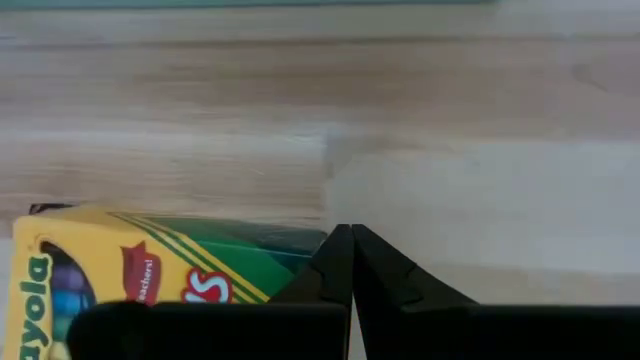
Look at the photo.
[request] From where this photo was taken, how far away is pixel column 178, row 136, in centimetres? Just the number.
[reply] 12.3
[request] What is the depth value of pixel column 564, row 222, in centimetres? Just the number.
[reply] 10.8
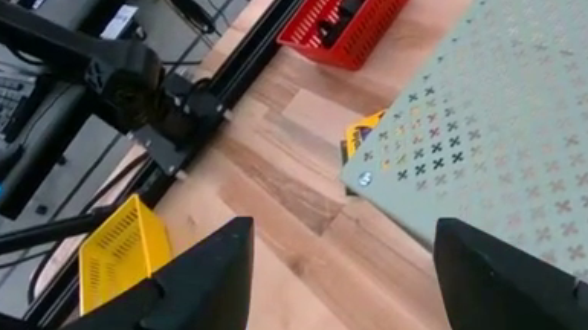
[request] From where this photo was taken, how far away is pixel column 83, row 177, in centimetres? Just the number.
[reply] 303.6
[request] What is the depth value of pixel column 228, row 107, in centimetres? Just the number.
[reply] 72.1
